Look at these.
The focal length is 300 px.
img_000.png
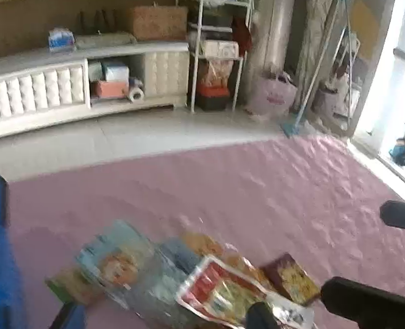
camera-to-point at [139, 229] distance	15.1 inches.
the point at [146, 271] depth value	11.1 inches.
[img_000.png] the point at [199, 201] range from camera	17.7 inches.
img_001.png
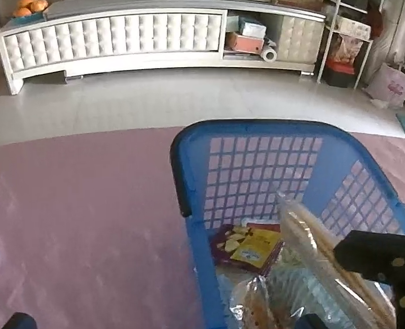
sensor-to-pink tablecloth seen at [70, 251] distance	11.1 inches.
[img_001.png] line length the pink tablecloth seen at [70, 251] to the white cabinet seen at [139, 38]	52.2 inches.
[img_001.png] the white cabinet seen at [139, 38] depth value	54.6 inches.
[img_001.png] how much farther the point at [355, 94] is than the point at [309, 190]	54.5 inches.
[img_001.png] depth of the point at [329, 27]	58.2 inches.
